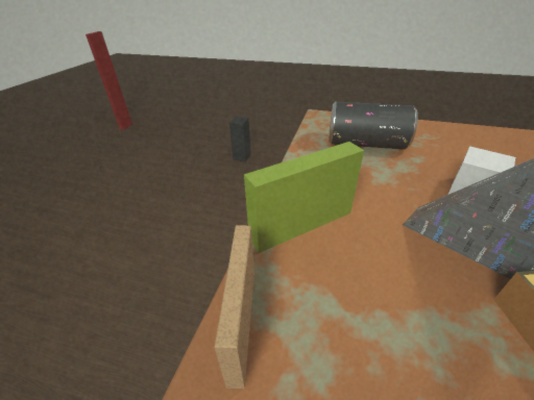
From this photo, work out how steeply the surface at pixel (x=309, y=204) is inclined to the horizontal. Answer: Roughly 90°.
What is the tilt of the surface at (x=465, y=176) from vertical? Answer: Roughly 0°.
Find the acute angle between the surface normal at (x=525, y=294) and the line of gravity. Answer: Roughly 90°.
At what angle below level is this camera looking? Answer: Roughly 39°.
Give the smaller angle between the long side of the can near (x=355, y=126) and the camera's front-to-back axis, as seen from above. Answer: Roughly 78°.
